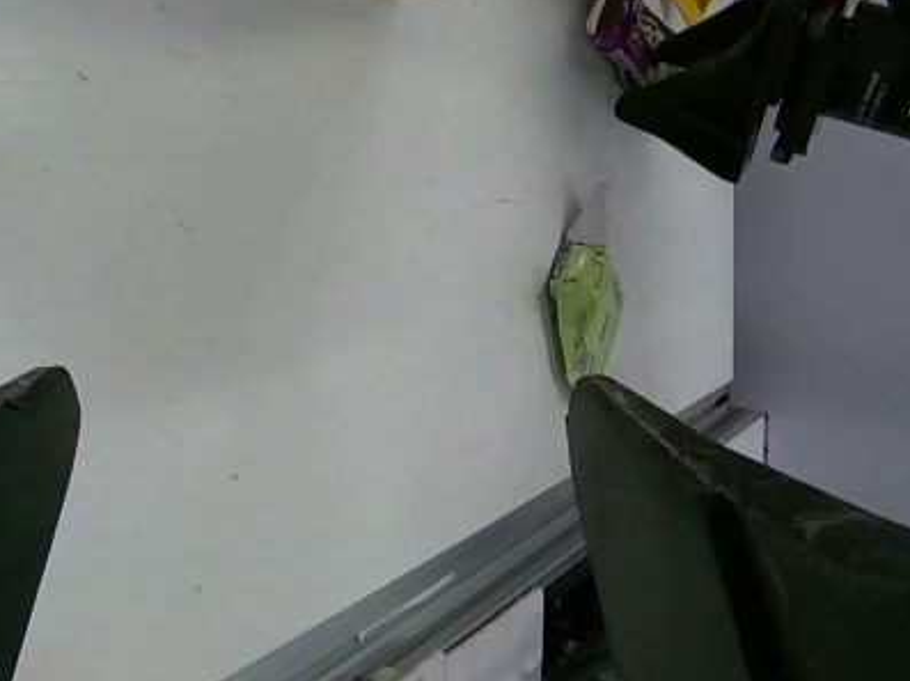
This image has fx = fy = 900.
Operator: Which way is the green packet at x=583, y=303, left or right of the gripper jaws? Answer in a sentence.
Robot: I'm going with right.
Operator: What forward advance puts the fingertips level with the green packet at x=583, y=303? Tell me briefly.
Robot: Around 0.22 metres to go.
